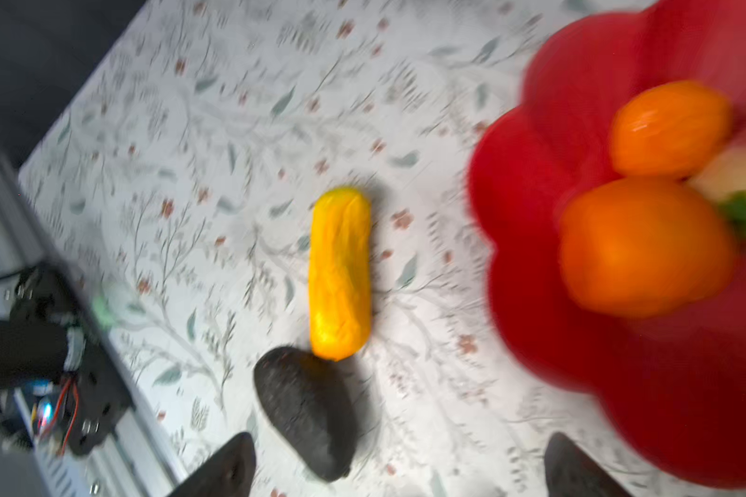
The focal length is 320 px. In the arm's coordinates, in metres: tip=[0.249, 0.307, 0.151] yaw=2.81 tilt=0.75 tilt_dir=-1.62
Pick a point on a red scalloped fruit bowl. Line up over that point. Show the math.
Red scalloped fruit bowl: pixel (729, 386)
Where the gripper would land: (448, 395)
Error right in the picture ≈ 0.153 m
Error up in the picture ≈ 0.009 m
Picture right, in the arm's axes = (cos(yaw), sin(yaw)) = (cos(2.81), sin(2.81)) = (-0.946, 0.326)
Picture up, in the arm's axes = (-sin(yaw), cos(yaw)) = (-0.326, -0.946)
Move = error right × picture right + error up × picture up = 0.153 × (-0.946, 0.326) + 0.009 × (-0.326, -0.946) = (-0.148, 0.041) m
New position = tip + move = (0.249, 0.307) + (-0.148, 0.041) = (0.101, 0.348) m
Length of the move = √((-0.148)² + 0.041²) = 0.154 m
Already lined up (within 0.02 m)? 0.154 ≥ 0.02, so no
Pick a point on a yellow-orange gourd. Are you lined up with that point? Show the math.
Yellow-orange gourd: pixel (340, 231)
Where the gripper would land: (448, 395)
Error right in the picture ≈ -0.068 m
Error up in the picture ≈ 0.108 m
Picture right, in the arm's axes = (cos(yaw), sin(yaw)) = (cos(2.81), sin(2.81)) = (-0.946, 0.326)
Picture up, in the arm's axes = (-sin(yaw), cos(yaw)) = (-0.326, -0.946)
Move = error right × picture right + error up × picture up = -0.068 × (-0.946, 0.326) + 0.108 × (-0.326, -0.946) = (0.029, -0.124) m
New position = tip + move = (0.249, 0.307) + (0.029, -0.124) = (0.278, 0.183) m
Length of the move = √(0.029² + (-0.124)²) = 0.127 m
Lined up (within 0.02 m)? 0.127 ≥ 0.02, so no
